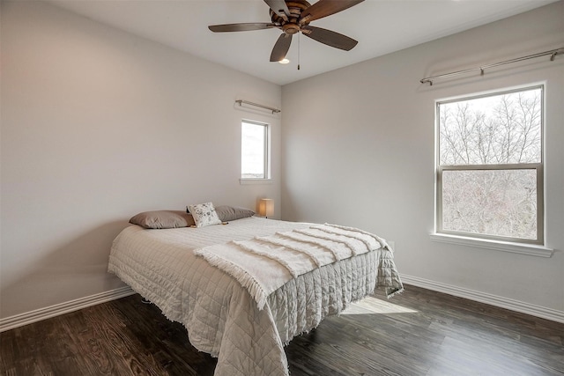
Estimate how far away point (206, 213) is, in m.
3.074
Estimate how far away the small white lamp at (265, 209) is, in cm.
412.1
